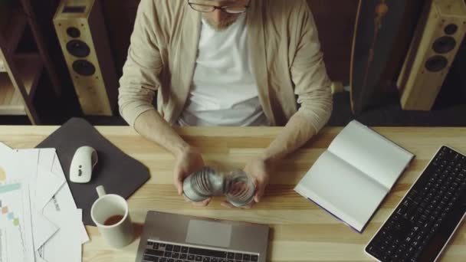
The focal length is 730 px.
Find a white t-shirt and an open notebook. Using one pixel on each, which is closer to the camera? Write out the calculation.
White t-shirt: pixel (224, 81), depth ≈ 208.3 cm
Open notebook: pixel (354, 174), depth ≈ 188.9 cm
Compare the depths: 188.9 < 208.3
Answer: open notebook
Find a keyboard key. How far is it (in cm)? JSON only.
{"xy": [208, 253], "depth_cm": 174.6}
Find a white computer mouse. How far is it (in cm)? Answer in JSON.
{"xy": [83, 165], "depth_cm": 186.7}
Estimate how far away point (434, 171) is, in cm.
188.9
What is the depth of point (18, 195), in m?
1.835
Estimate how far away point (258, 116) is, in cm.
221.9
